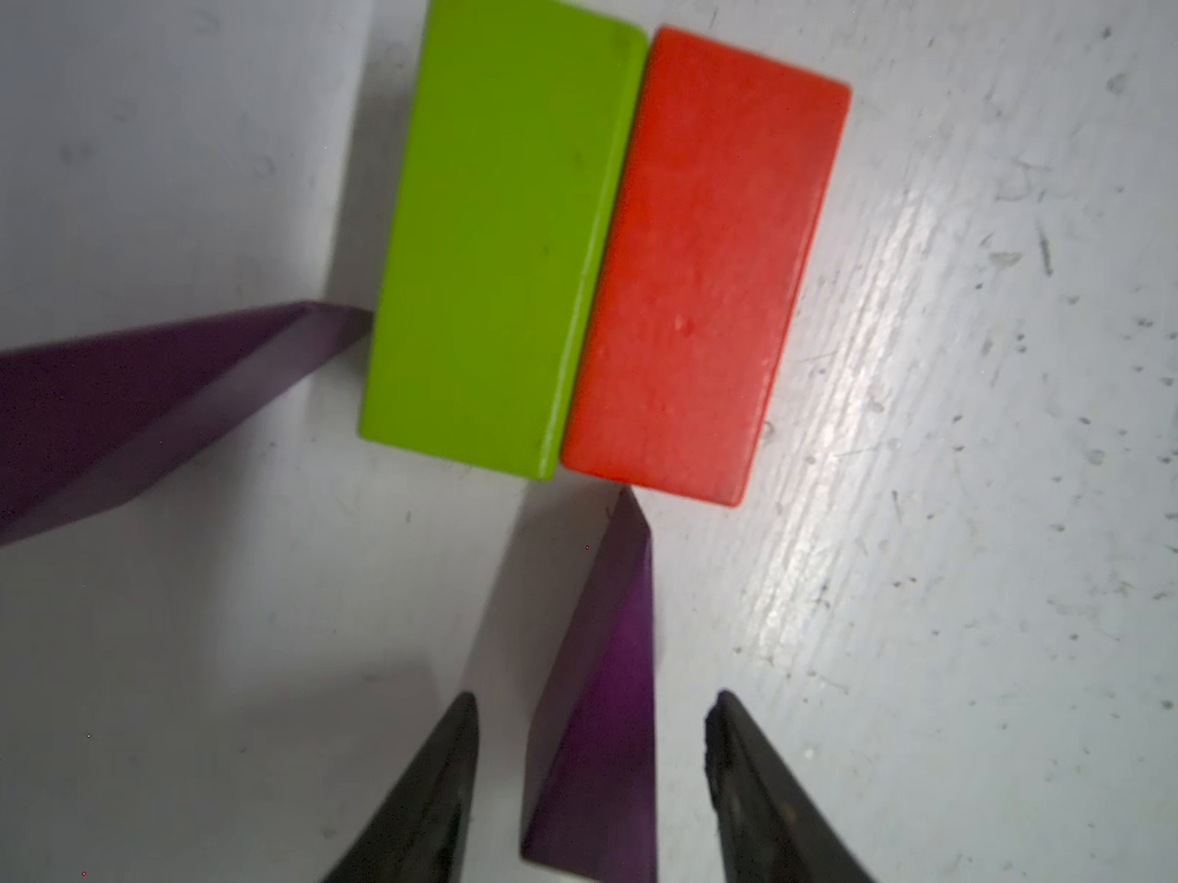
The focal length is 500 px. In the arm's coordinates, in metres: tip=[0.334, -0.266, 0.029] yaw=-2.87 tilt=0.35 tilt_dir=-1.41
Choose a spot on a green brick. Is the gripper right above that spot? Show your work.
Green brick: pixel (529, 71)
Spot straight below the gripper: (593, 712)
Offset right in the picture ≈ -0.009 m
Offset up in the picture ≈ 0.098 m
Picture right, in the arm's axes = (cos(yaw), sin(yaw)) = (cos(-2.87), sin(-2.87)) = (-0.963, -0.268)
Picture up, in the arm's axes = (-sin(yaw), cos(yaw)) = (0.268, -0.963)
Move = offset right · picture right + offset up · picture up = -0.009 · (-0.963, -0.268) + 0.098 · (0.268, -0.963) = (0.035, -0.092) m
Target = tip + move = (0.334, -0.266) + (0.035, -0.092) = (0.369, -0.358) m
Distance to move = √(0.035² + (-0.092)²) = 0.098 m
Lined up (within 0.02 m)? 0.098 ≥ 0.02, so no
